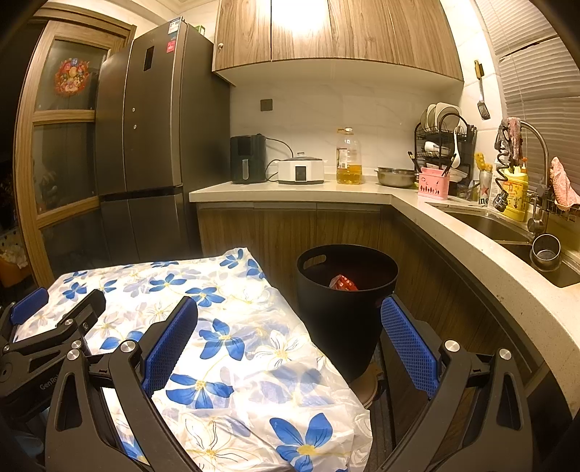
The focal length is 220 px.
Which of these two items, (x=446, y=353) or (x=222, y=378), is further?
(x=222, y=378)

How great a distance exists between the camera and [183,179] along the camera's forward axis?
1.008m

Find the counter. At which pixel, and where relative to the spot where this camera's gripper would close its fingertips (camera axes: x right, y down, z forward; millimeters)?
[290, 191], offset (9, -245, 861)

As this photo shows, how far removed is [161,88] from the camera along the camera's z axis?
77.9 cm

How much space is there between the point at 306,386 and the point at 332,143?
144.4 centimetres

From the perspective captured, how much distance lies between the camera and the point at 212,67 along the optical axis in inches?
40.01

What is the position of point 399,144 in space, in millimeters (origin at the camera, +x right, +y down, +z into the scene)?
(772, -650, 1327)

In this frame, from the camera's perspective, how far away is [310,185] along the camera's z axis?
1.181 metres

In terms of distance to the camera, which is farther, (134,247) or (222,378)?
(134,247)

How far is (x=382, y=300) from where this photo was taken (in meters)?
0.390

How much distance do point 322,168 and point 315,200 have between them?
0.357m

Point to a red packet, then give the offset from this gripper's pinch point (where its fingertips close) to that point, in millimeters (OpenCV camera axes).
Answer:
(343, 282), offset (144, 82, 444)

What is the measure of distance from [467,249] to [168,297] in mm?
648

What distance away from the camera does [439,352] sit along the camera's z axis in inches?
2.56

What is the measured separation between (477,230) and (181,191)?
1401mm

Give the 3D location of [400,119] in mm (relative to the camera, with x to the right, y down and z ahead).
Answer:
(784, -823, 1264)

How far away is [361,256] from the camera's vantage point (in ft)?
1.842

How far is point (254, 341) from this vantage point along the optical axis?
0.350 m

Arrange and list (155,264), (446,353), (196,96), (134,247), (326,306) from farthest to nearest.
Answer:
(134,247)
(196,96)
(155,264)
(326,306)
(446,353)
